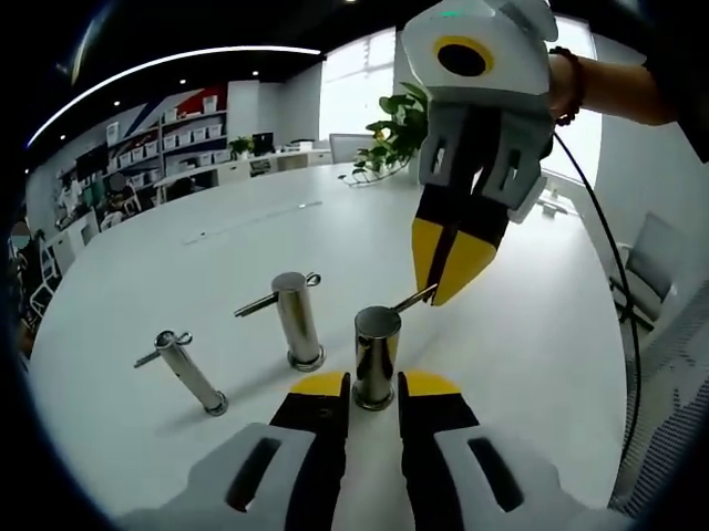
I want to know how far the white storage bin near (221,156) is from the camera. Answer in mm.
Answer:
3788
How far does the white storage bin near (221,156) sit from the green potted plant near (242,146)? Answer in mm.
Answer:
1982
